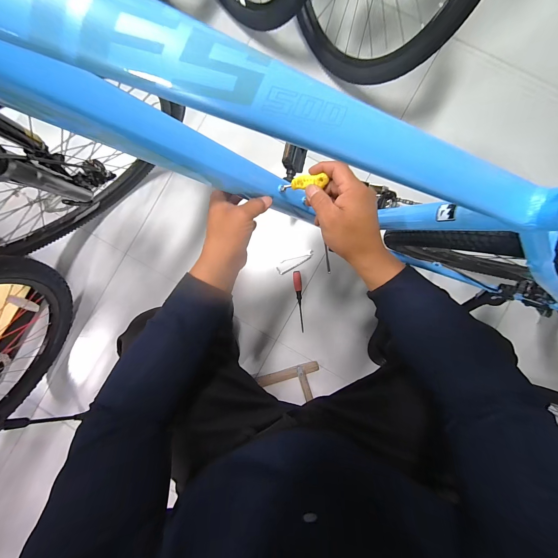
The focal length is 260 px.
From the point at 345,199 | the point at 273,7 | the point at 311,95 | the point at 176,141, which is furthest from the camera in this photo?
the point at 273,7

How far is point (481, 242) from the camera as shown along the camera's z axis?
36.5 cm

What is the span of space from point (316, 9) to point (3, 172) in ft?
3.231

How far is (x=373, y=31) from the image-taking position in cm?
74.5

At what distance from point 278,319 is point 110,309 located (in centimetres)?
60.0

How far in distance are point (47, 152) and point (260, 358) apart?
0.758 meters

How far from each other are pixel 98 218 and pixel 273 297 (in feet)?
2.164

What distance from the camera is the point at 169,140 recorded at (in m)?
0.261

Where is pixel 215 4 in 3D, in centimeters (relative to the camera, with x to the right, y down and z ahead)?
(-21.9, -95.3, 91.2)

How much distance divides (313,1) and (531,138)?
84.3 cm

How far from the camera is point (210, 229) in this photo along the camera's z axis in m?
0.346

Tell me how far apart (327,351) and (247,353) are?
0.266m

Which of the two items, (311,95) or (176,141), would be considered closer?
(311,95)

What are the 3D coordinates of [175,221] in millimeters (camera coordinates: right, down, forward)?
(-369, -203, 932)

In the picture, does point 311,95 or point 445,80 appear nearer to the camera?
point 311,95

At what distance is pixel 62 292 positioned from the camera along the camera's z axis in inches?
30.41

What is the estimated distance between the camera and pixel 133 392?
312mm

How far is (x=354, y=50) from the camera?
31.76 inches

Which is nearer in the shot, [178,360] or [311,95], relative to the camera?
[311,95]

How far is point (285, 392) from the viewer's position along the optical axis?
91.2 centimetres

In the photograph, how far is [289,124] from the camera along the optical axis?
0.150 meters

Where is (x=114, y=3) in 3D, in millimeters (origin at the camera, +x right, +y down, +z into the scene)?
(-71, -120, 114)

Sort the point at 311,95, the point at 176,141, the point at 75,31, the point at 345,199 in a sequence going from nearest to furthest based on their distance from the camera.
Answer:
the point at 75,31
the point at 311,95
the point at 176,141
the point at 345,199
